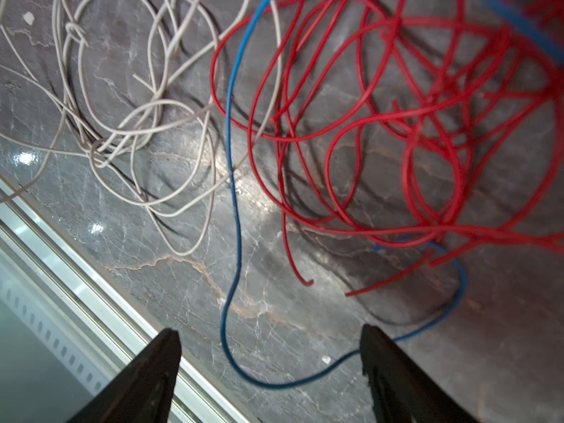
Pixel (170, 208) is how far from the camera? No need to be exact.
14 centimetres.
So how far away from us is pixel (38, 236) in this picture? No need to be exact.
18 centimetres.
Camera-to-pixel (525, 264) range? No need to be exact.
10 centimetres.
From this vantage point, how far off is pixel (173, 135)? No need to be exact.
12 centimetres.
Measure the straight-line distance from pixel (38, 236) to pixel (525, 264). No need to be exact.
31 centimetres.
